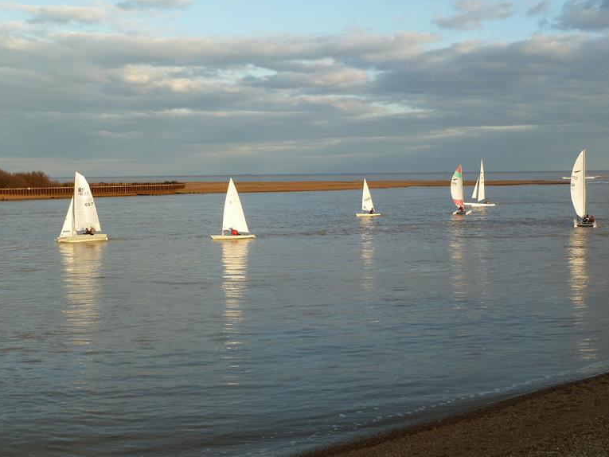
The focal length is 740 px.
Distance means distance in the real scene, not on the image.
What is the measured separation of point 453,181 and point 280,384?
63.0 m

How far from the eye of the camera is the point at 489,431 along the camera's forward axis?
1163 cm

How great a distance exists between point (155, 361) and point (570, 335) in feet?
35.2

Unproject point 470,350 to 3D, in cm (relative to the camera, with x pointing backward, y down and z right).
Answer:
(-1800, 296, 403)

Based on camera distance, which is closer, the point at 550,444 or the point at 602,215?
the point at 550,444

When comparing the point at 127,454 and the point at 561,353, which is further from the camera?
the point at 561,353

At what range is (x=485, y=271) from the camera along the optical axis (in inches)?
1320

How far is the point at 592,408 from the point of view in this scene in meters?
12.6

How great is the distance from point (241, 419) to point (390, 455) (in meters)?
3.60

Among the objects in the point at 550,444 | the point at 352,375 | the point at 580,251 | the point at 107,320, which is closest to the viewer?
the point at 550,444

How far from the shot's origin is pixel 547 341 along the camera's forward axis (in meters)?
18.8

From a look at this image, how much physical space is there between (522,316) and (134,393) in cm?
1245

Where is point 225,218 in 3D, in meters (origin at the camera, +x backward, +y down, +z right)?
(-50.68, -0.68, -5.38)

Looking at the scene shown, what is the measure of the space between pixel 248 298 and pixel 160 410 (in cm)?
1309

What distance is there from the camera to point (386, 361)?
17.2 meters

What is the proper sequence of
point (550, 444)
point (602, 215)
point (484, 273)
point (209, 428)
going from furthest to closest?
point (602, 215) > point (484, 273) > point (209, 428) > point (550, 444)

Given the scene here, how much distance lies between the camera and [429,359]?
1729 centimetres

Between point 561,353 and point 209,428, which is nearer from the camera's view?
point 209,428

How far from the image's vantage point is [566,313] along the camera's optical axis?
2283 centimetres

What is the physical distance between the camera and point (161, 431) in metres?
13.0

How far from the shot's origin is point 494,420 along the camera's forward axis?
12.2 m

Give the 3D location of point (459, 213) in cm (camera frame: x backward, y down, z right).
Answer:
(-7499, -148, 1566)

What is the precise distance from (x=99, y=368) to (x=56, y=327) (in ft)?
17.9
